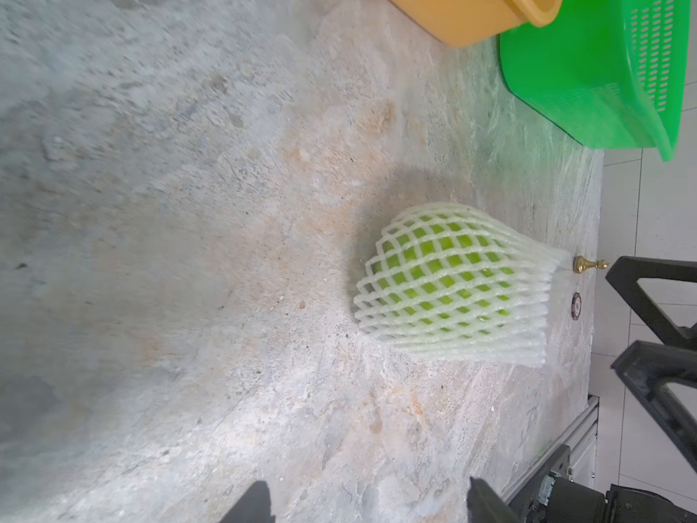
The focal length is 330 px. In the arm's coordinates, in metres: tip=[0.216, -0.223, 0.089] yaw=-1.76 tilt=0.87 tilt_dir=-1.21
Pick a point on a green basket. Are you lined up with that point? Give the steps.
Green basket: pixel (595, 69)
Spot straight below the gripper: (251, 415)
Offset right in the picture: about 0.218 m
Offset up in the picture: about 0.194 m
Picture right, in the arm's axes = (cos(yaw), sin(yaw)) = (cos(-1.76), sin(-1.76)) = (-0.188, -0.982)
Picture up, in the arm's axes = (-sin(yaw), cos(yaw)) = (0.982, -0.188)
Move = offset right * picture right + offset up * picture up = 0.218 * (-0.188, -0.982) + 0.194 * (0.982, -0.188) = (0.150, -0.251) m
New position = tip + move = (0.216, -0.223) + (0.150, -0.251) = (0.366, -0.474) m
Length of the move = sqrt(0.150^2 + (-0.251)^2) = 0.292 m
Lined up (within 0.02 m)? 0.292 >= 0.02, so no
